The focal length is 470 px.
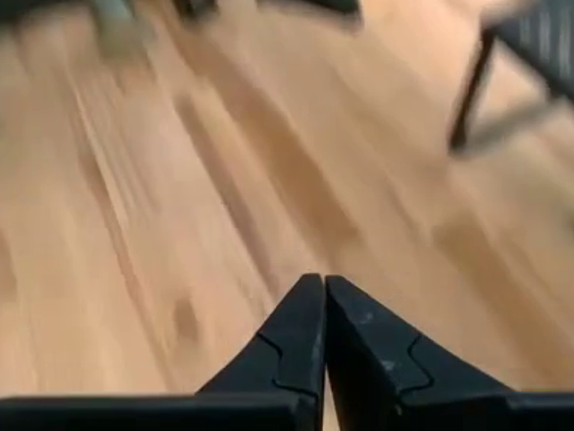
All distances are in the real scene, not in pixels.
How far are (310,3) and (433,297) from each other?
0.228 metres

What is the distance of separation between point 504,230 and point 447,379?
13.12 inches

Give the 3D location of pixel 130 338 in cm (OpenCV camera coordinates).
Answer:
(-11.6, 9.1, 35.1)

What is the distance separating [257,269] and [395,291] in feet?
0.344

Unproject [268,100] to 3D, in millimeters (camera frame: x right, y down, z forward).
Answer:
(-18, -112, 460)

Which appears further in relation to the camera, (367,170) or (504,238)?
(367,170)

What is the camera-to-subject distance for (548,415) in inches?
1.37

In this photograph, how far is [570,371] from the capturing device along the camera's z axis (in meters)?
0.303

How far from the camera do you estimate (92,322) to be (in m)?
0.361

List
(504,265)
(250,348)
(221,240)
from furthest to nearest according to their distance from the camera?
(221,240) → (504,265) → (250,348)

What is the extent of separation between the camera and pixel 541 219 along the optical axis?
361 millimetres

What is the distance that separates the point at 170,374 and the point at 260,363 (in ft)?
0.967

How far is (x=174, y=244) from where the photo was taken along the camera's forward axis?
38.8 centimetres

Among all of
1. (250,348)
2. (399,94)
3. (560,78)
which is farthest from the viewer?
(399,94)

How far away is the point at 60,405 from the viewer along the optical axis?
1.34 inches

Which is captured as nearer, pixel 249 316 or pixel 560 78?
pixel 560 78

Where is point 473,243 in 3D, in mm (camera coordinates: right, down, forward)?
(141, 21, 358)

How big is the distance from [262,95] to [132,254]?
197mm

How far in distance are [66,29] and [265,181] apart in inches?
13.44

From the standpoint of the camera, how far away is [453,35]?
1.565 ft

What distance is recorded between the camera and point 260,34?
510mm

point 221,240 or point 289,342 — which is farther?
point 221,240

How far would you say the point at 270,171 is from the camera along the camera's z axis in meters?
0.416
